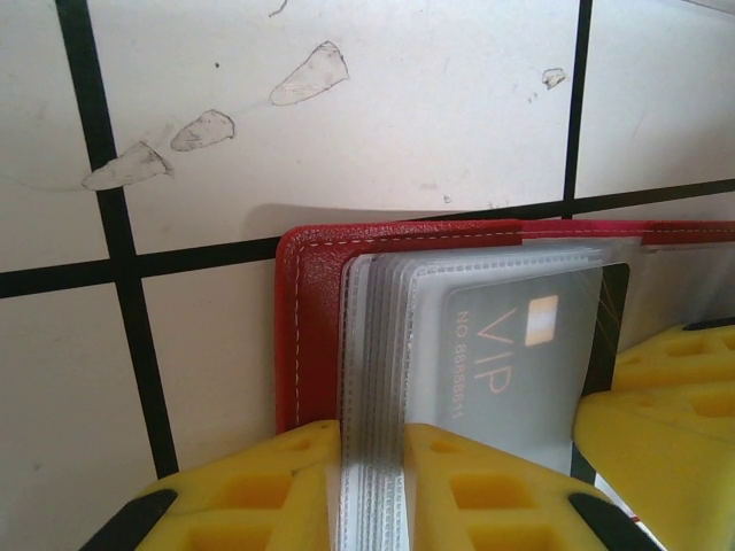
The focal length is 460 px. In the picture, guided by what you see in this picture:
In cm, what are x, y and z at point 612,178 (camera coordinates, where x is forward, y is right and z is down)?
(11.8, 6.5, -2.6)

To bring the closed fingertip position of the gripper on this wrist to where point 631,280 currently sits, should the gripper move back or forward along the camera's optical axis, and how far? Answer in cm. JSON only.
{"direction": "forward", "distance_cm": 3.1}

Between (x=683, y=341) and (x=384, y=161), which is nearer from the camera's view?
(x=384, y=161)

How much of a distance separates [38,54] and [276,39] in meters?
0.034

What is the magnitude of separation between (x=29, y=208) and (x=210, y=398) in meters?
0.044

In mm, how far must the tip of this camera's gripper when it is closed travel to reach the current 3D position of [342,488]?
16

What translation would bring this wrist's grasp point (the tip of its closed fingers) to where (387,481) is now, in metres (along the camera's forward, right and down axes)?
(0.006, 0.003, 0.011)

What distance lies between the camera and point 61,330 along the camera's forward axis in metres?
0.073

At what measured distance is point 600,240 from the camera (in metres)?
0.115

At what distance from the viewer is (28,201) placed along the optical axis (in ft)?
0.218

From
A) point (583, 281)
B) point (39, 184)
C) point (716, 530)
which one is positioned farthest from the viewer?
point (583, 281)

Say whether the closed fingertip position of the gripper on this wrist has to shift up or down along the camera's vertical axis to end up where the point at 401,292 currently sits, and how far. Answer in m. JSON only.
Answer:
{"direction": "up", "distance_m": 0.032}

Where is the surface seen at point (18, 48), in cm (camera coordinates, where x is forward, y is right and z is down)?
(6.2, -4.7, -3.1)

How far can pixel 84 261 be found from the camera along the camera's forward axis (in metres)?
0.072

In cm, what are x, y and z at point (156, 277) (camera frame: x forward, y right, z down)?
(7.7, -3.5, 0.0)

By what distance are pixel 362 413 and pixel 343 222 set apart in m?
0.040

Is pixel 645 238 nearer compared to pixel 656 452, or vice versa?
pixel 656 452

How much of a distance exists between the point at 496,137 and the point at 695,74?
0.069m

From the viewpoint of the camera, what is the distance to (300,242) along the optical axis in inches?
3.22

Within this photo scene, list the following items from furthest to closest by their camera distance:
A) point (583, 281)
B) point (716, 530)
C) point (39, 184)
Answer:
point (583, 281) > point (716, 530) > point (39, 184)

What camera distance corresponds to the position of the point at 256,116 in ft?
0.253

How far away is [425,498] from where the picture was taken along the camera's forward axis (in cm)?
6.3

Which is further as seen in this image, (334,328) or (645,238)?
(645,238)

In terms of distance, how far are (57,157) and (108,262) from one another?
1.7cm

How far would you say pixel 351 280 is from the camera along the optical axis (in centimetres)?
8.8

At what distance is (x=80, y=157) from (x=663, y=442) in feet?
0.398

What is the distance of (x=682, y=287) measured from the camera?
5.41 inches
